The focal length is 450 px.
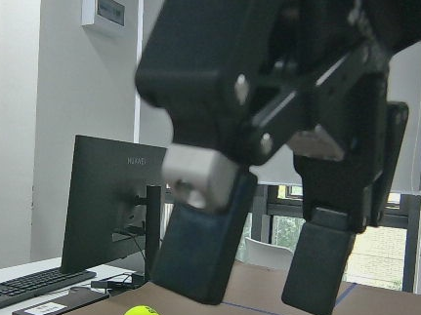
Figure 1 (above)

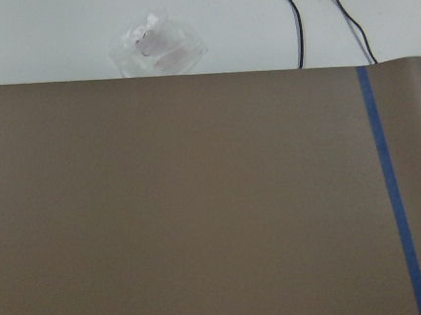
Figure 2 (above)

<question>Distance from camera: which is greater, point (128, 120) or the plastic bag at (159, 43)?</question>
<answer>the plastic bag at (159, 43)</answer>
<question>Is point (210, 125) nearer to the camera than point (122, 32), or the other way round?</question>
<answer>point (210, 125)</answer>
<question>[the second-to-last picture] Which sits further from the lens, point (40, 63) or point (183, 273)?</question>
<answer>point (40, 63)</answer>
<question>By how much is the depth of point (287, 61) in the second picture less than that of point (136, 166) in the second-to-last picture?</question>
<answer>69.9 centimetres</answer>
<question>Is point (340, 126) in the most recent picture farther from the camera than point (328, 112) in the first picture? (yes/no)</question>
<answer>yes</answer>
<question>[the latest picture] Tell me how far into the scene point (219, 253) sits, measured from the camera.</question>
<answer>approximately 38.2 centimetres</answer>
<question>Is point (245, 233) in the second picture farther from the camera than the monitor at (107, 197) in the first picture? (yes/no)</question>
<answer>no</answer>
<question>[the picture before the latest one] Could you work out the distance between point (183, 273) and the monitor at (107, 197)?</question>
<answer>approximately 100.1 centimetres</answer>
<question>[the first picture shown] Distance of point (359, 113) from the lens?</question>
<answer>approximately 19.8 centimetres</answer>
